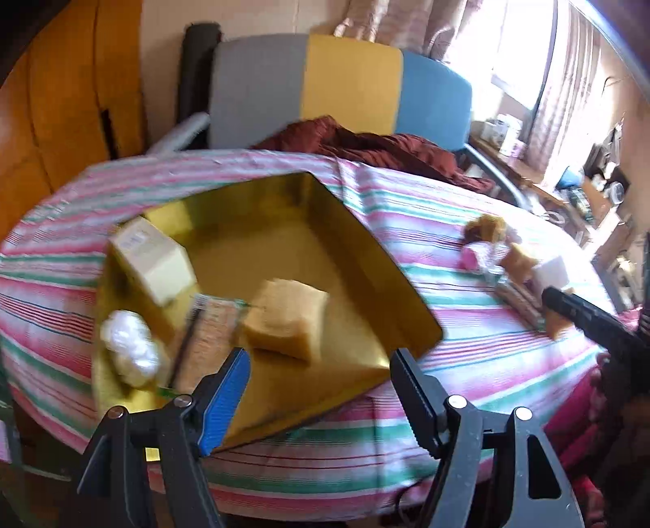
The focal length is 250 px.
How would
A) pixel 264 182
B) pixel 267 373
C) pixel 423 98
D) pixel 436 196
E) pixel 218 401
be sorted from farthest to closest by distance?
pixel 423 98 > pixel 436 196 > pixel 264 182 > pixel 267 373 > pixel 218 401

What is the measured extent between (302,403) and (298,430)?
0.025 meters

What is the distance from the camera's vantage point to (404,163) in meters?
0.563

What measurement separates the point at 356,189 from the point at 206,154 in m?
0.343

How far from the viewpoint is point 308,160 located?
463 mm

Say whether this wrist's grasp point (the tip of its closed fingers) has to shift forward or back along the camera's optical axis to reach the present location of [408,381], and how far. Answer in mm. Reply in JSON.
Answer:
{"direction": "back", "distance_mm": 43}

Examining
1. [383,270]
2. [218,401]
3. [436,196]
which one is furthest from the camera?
[436,196]

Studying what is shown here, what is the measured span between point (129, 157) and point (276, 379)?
1315mm

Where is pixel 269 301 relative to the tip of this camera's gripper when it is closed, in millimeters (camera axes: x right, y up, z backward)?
(-41, 20, -72)

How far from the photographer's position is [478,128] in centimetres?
106.6

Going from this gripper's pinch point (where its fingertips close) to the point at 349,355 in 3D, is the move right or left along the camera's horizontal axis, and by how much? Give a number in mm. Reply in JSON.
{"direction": "right", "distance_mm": 28}

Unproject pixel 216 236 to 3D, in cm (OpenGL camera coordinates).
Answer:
(-13.3, 6.1, -30.0)

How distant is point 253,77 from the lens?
698 mm

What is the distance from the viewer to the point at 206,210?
29.8 centimetres

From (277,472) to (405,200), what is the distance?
0.433m

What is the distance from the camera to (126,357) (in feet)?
0.519

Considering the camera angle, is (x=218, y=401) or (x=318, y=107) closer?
(x=218, y=401)

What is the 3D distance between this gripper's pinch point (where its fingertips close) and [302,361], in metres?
0.091

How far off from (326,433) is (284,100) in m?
1.035

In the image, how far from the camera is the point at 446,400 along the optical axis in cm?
7.0

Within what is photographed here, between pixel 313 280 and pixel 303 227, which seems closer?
pixel 313 280

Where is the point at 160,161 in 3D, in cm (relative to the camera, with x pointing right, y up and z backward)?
(-37.0, 28.5, -44.5)

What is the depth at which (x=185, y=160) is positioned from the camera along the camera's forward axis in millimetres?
445

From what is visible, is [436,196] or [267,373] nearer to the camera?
[267,373]

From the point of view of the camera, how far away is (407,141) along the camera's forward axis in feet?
1.892

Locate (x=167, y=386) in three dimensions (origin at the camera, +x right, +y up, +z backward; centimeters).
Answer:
(-11.9, -8.0, -15.8)

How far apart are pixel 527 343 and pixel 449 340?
0.146 m
